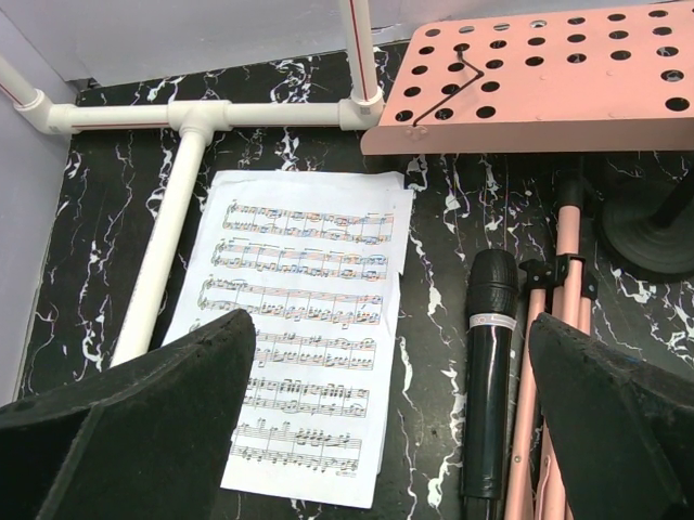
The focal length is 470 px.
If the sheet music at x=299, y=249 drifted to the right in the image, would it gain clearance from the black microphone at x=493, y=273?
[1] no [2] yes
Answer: 1
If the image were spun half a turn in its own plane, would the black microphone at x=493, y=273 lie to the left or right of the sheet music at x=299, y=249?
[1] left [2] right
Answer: 1
